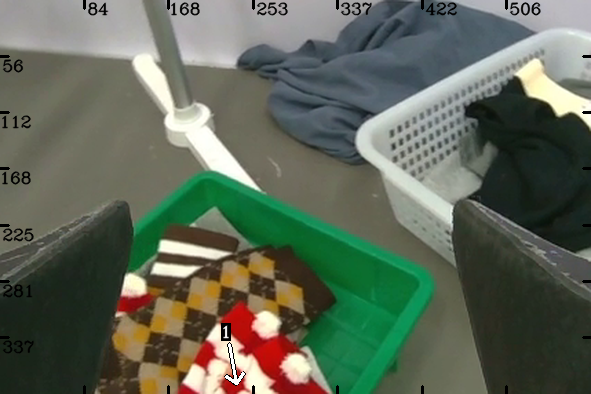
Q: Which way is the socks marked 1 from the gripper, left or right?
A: Left
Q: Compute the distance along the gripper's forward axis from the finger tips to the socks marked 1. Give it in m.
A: 0.028 m
